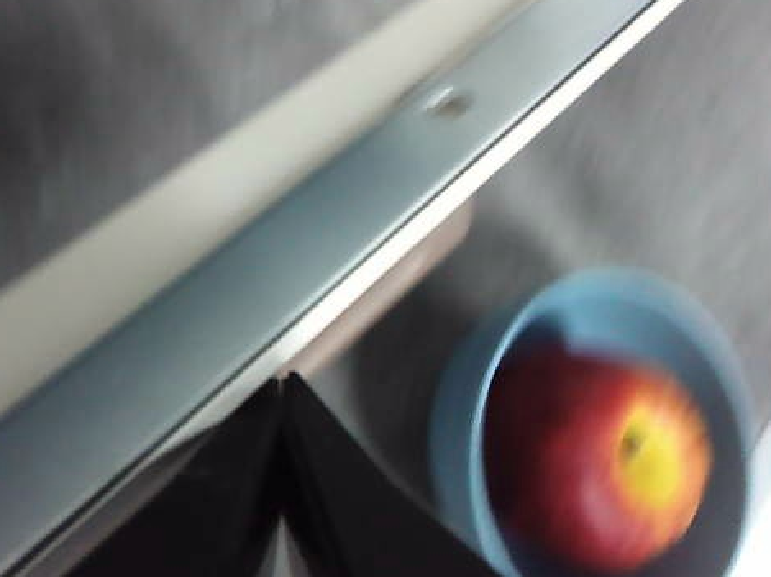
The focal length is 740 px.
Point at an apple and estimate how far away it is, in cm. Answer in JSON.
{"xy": [599, 454], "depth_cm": 23.0}
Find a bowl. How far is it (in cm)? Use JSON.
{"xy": [617, 312], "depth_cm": 27.1}
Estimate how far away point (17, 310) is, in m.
0.134
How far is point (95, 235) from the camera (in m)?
0.145
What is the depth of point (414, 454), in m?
0.275
